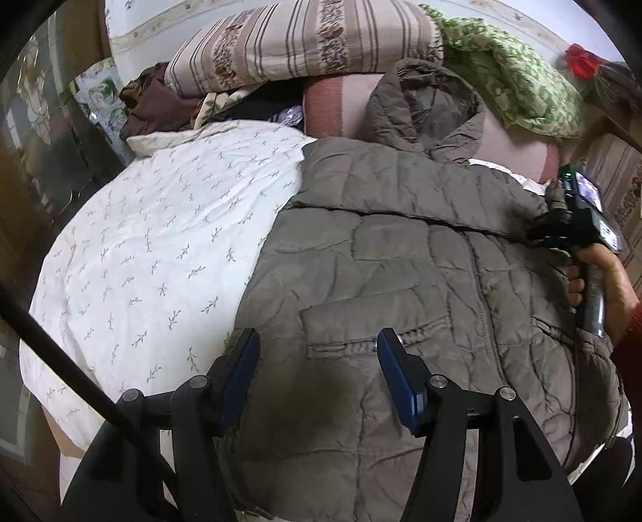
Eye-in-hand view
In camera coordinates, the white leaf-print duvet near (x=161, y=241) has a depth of 12.9in.
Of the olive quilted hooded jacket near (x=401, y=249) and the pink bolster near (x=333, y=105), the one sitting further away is the pink bolster.
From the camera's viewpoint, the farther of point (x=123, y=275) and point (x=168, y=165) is point (x=168, y=165).
